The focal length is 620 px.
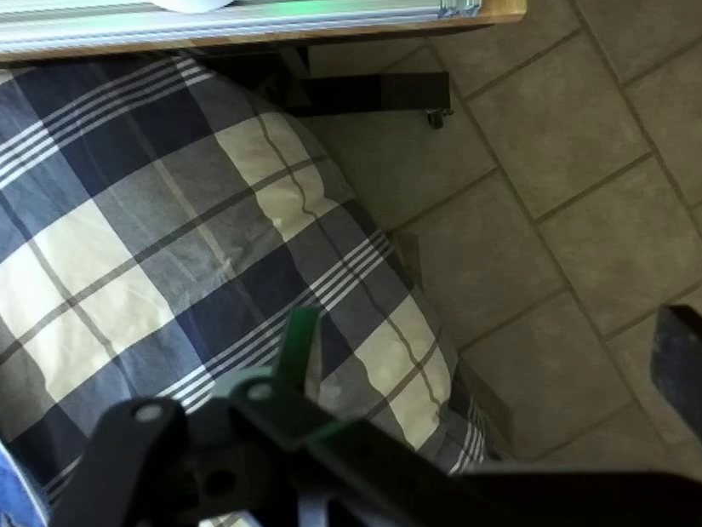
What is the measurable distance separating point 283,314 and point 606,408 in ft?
3.194

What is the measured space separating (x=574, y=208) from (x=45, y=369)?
108.1cm

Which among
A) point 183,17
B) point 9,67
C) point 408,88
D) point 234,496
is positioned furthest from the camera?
point 408,88

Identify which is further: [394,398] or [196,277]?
[394,398]

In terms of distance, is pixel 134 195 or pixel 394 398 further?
pixel 394 398

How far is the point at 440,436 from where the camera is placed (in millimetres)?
795

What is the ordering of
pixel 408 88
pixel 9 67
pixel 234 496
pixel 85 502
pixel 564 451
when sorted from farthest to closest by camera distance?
pixel 564 451, pixel 408 88, pixel 9 67, pixel 234 496, pixel 85 502

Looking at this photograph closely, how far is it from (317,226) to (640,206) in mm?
873

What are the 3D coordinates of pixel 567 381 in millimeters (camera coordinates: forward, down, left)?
(1389, 265, -485)

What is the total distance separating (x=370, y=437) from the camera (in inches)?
3.74

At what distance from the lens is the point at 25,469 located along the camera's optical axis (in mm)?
671

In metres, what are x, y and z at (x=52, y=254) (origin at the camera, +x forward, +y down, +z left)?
(0.673, -0.009, 0.316)

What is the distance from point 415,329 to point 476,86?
27.77 inches

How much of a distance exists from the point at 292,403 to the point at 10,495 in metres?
0.700

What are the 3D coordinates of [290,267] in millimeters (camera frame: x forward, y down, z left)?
(739, 5, 71)

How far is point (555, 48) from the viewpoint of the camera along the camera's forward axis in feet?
4.319

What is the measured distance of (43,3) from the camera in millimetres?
603

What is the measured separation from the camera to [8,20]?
60.8 centimetres

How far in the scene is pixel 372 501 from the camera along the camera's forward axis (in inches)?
3.23

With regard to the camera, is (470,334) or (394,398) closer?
(394,398)

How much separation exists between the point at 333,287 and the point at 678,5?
105.7 cm

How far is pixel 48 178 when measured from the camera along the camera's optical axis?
26.31 inches

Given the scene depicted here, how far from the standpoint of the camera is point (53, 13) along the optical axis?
606 millimetres
